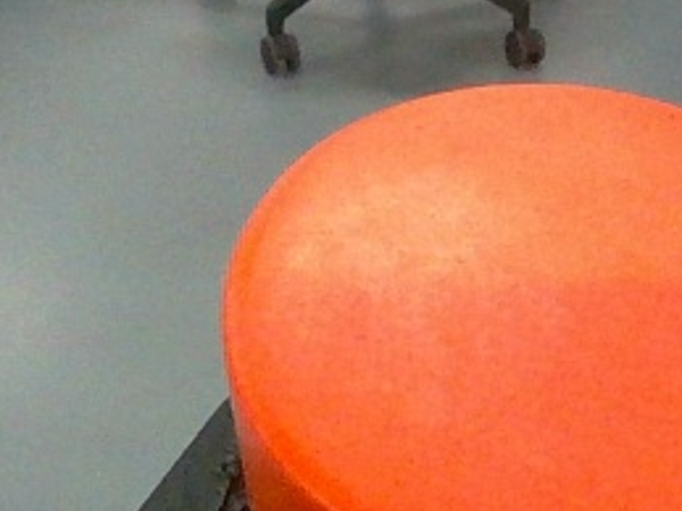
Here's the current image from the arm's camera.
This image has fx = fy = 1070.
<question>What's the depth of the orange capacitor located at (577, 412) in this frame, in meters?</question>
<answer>Around 0.061 metres</answer>
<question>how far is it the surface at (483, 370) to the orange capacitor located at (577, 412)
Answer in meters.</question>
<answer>Around 0.006 metres</answer>
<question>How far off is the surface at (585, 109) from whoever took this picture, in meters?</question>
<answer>Around 0.074 metres</answer>
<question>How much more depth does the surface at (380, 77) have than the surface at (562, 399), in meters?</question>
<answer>Around 1.456 metres</answer>
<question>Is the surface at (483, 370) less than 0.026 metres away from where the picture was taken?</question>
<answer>No</answer>
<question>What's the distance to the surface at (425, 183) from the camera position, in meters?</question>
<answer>Around 0.071 metres</answer>
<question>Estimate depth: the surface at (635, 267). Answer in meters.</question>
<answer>Around 0.066 metres</answer>
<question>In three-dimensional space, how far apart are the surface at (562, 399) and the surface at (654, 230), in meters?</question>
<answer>Around 0.014 metres</answer>
